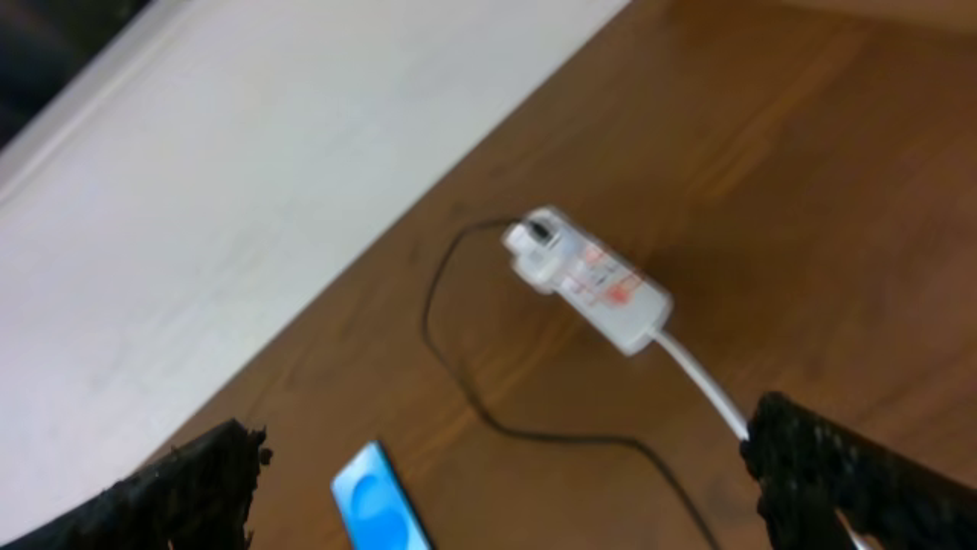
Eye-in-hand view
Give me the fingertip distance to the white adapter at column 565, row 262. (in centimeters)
about 43.1 cm
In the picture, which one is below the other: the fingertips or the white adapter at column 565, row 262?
the fingertips
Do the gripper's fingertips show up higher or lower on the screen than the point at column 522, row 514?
higher
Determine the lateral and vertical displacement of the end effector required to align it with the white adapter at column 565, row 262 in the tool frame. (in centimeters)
right 8.2 cm, down 13.2 cm
